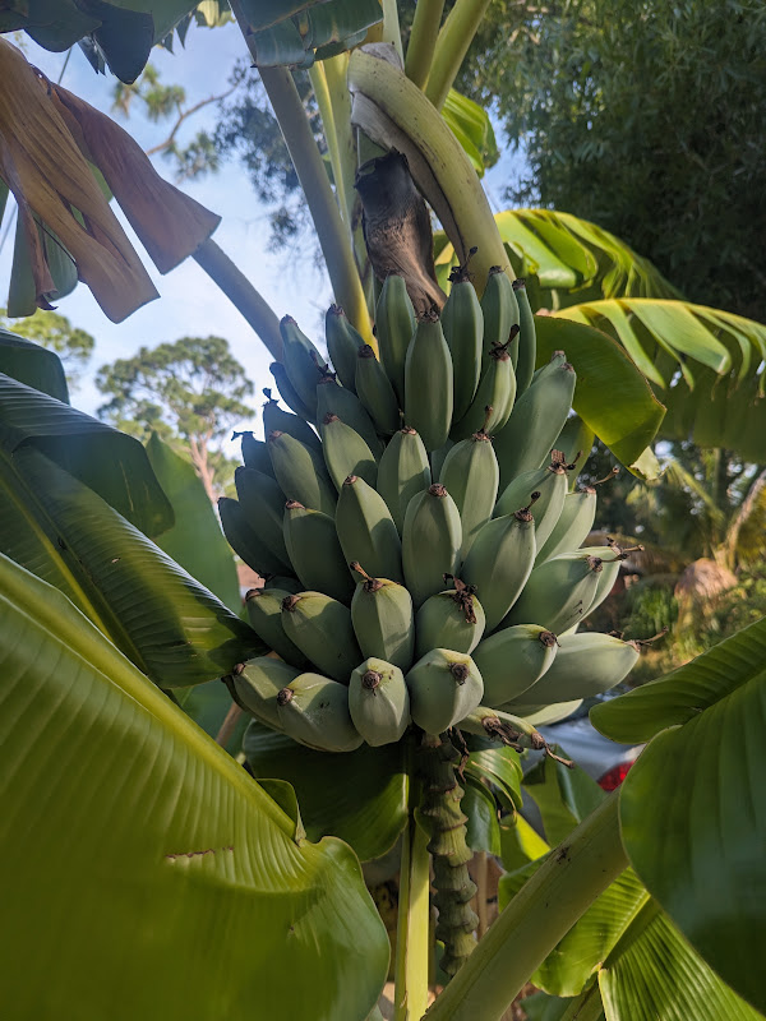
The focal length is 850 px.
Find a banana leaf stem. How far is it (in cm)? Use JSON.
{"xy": [241, 295], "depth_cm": 97.6}
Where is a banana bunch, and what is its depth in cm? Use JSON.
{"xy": [419, 529], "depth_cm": 61.6}
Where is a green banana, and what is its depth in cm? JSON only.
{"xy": [464, 336], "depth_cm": 71.0}
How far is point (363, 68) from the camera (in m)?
0.833
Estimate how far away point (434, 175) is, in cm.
80.6
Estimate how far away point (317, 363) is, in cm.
74.7
